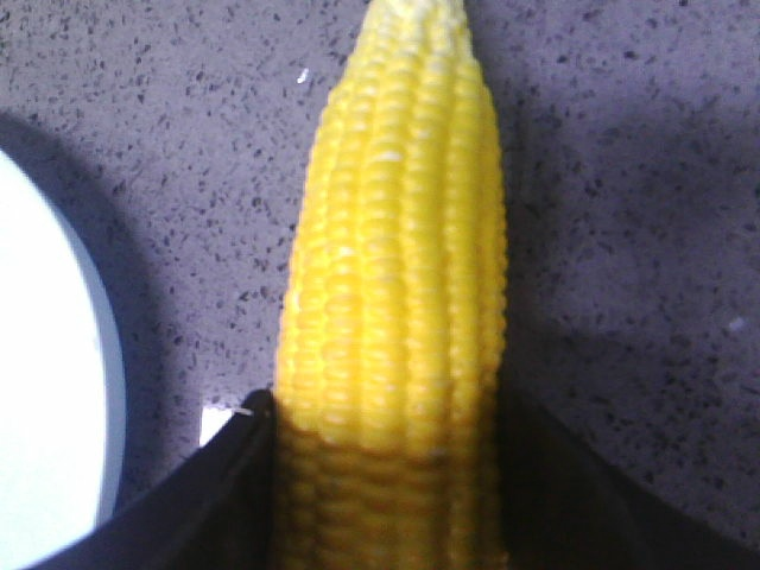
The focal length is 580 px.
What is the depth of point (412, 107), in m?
0.11
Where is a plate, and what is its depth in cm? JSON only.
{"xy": [62, 371], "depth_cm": 16.1}
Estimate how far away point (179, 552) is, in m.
0.07
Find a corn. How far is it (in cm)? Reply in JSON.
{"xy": [392, 331], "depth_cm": 9.9}
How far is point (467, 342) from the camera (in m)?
0.10
